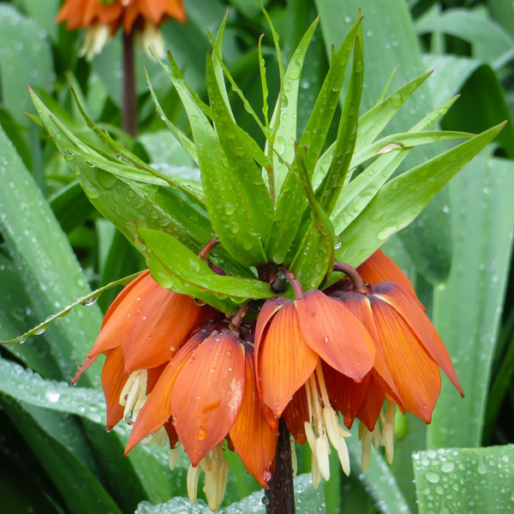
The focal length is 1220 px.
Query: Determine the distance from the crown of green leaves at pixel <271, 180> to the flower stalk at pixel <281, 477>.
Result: 118 mm
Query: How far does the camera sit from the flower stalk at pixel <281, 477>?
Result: 475 mm
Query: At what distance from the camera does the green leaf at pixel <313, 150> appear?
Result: 467 mm
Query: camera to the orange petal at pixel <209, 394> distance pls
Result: 430 mm
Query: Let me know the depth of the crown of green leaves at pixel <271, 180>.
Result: 492 mm
